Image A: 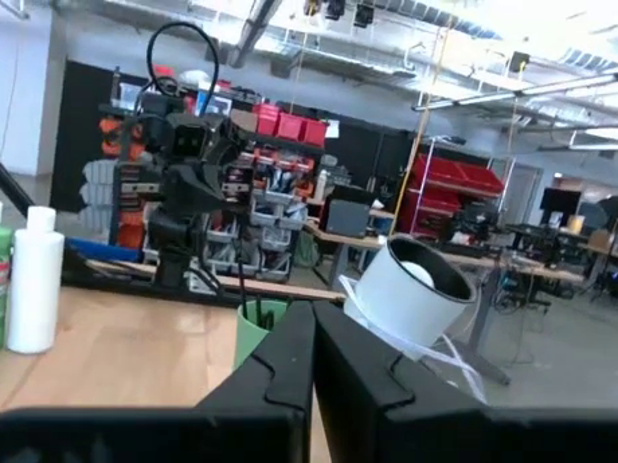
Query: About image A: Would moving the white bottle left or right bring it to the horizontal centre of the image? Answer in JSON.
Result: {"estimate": "right"}
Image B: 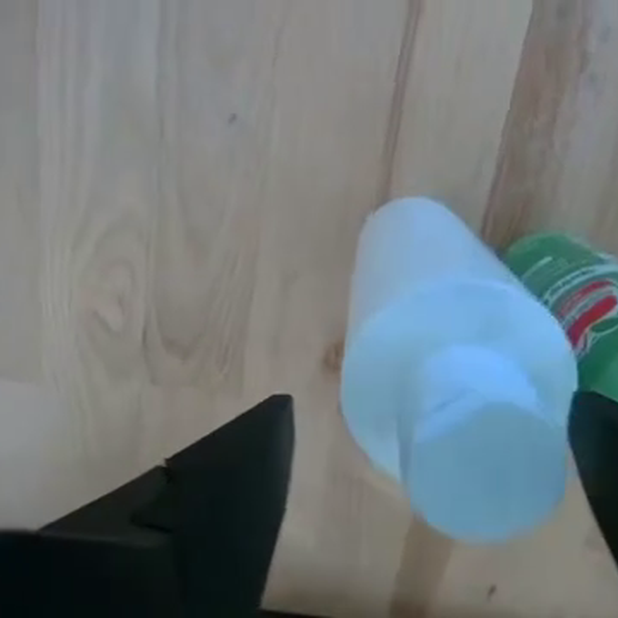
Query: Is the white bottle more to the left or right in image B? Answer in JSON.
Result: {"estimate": "right"}
